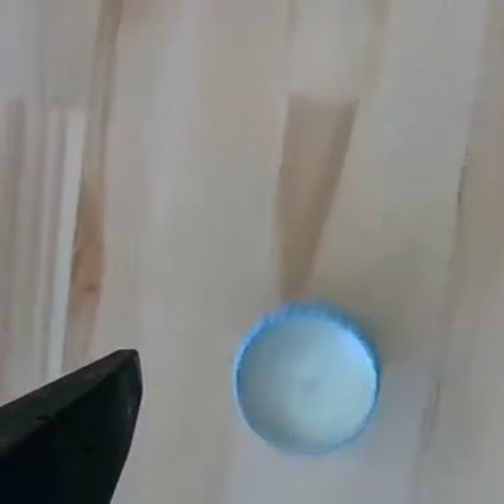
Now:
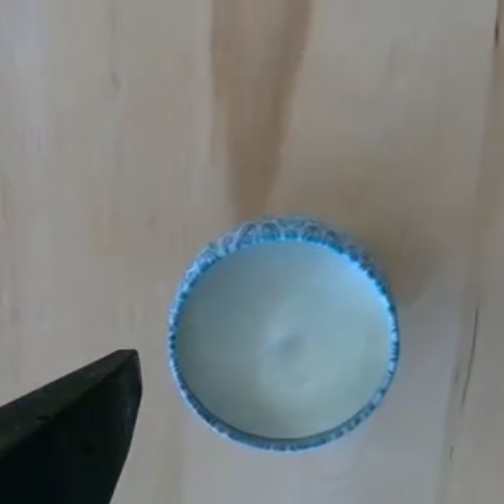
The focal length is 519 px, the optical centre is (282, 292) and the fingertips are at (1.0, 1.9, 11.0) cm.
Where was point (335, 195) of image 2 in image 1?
[347, 290]
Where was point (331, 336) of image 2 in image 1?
[336, 381]
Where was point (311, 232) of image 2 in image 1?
[329, 314]
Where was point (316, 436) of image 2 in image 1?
[322, 447]
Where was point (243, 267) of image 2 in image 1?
[286, 332]
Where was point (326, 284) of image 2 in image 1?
[334, 348]
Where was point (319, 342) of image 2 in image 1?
[328, 385]
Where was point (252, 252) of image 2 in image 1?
[292, 323]
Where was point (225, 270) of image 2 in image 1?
[275, 333]
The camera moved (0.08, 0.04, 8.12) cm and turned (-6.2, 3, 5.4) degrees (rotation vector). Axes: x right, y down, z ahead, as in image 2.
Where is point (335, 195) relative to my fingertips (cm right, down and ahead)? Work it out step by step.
In image 1: (347, 290)
Lens distortion: small
Without the rotation = (347, 290) rotated by (6.2, -3, -5.4) degrees = (317, 229)
Disparity in y = 229 − 195 = 34 px
Pixels from centre = 229 − 292 = -63 px
Depth = (focal length × move down − pixels from centre × move ahead) / disparity = (519 × 0.04 − (-63) × 8.12) / 34 = (20.76 − (-511.56)) / 34 = 532.32 / 34 = 15.7 cm
Right of the camera = (x − centre x) × depth / focal length = (335 − 282) × 15.7 / 519 = 1.6 cm
Down from the camera = (y − centre y) × depth / focal length = (195 − 292) × 15.7 / 519 = -2.9 cm
Offset = (right, down, depth) − fingertips = (1.6, -2.9, 15.7) − (1.0, 1.9, 11.0) = (0.6, -4.8, 4.7) cm
Between the fingers? no
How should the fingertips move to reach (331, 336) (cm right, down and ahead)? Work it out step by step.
In image 1: (336, 381)
Lens distortion: small
Without the rotation = (336, 381) rotated by (6.2, -3, -5.4) degrees = (314, 320)
Disparity in x = 314 − 331 = -17 px
Pixels from centre = 314 − 282 = 32 px
Depth = (focal length × move right − pixels from centre × move ahead) / disparity = (519 × 0.08 − 32 × 8.12) / (-17) = (41.52 − 259.84) / (-17) = -218.32 / (-17) = 12.8 cm
Right of the camera = (x − centre x) × depth / focal length = (331 − 282) × 12.8 / 519 = 1.2 cm
Down from the camera = (y − centre y) × depth / focal length = (336 − 292) × 12.8 / 519 = 1.1 cm
Offset = (right, down, depth) − fingertips = (1.2, 1.1, 12.8) − (1.0, 1.9, 11.0) = (0.2, -0.8, 1.8) cm
Between the fingers? no
